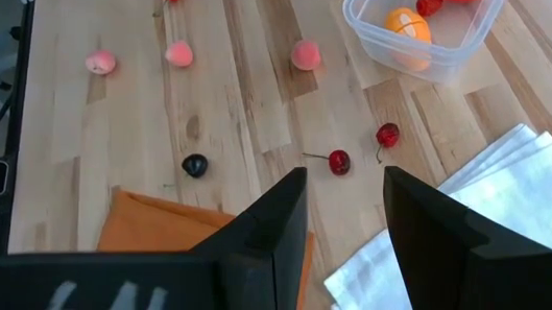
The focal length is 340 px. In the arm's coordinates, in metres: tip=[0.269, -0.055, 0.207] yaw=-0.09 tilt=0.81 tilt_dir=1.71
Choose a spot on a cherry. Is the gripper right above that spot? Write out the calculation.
Cherry: at (339, 159)
Going straight down, the gripper lands at: (387, 240)
Error right in the picture ≈ -0.038 m
Error up in the picture ≈ 0.072 m
Picture right, in the arm's axes = (cos(yaw), sin(yaw)) = (cos(-0.09), sin(-0.09)) = (0.996, -0.090)
Picture up, in the arm's axes = (-sin(yaw), cos(yaw)) = (0.090, 0.996)
Move = error right × picture right + error up × picture up = -0.038 × (0.996, -0.090) + 0.072 × (0.090, 0.996) = (-0.031, 0.075) m
Goal = tip + move = (0.269, -0.055) + (-0.031, 0.075) = (0.238, 0.020) m
Length of the move = √((-0.031)² + 0.075²) = 0.081 m
Lined up (within 0.02 m)? 0.081 ≥ 0.02, so no
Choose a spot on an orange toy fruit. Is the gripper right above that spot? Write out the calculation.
Orange toy fruit: at (405, 22)
Going straight down, the gripper lands at: (387, 240)
Error right in the picture ≈ 0.036 m
Error up in the picture ≈ 0.199 m
Picture right, in the arm's axes = (cos(yaw), sin(yaw)) = (cos(-0.09), sin(-0.09)) = (0.996, -0.090)
Picture up, in the arm's axes = (-sin(yaw), cos(yaw)) = (0.090, 0.996)
Move = error right × picture right + error up × picture up = 0.036 × (0.996, -0.090) + 0.199 × (0.090, 0.996) = (0.054, 0.195) m
Goal = tip + move = (0.269, -0.055) + (0.054, 0.195) = (0.323, 0.140) m
Length of the move = √(0.054² + 0.195²) = 0.202 m
Lined up (within 0.02 m)? 0.202 ≥ 0.02, so no
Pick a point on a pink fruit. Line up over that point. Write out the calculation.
Pink fruit: at (100, 61)
Going straight down, the gripper lands at: (387, 240)
Error right in the picture ≈ -0.342 m
Error up in the picture ≈ 0.221 m
Picture right, in the arm's axes = (cos(yaw), sin(yaw)) = (cos(-0.09), sin(-0.09)) = (0.996, -0.090)
Picture up, in the arm's axes = (-sin(yaw), cos(yaw)) = (0.090, 0.996)
Move = error right × picture right + error up × picture up = -0.342 × (0.996, -0.090) + 0.221 × (0.090, 0.996) = (-0.321, 0.251) m
Goal = tip + move = (0.269, -0.055) + (-0.321, 0.251) = (-0.052, 0.196) m
Length of the move = √((-0.321)² + 0.251²) = 0.407 m
Lined up before moving (within 0.02 m)? 0.407 ≥ 0.02, so no
